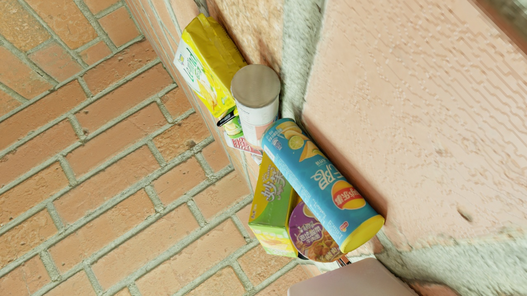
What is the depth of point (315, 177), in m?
0.515
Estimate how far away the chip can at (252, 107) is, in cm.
64.1
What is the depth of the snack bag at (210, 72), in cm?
73.9
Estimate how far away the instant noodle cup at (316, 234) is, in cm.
66.9
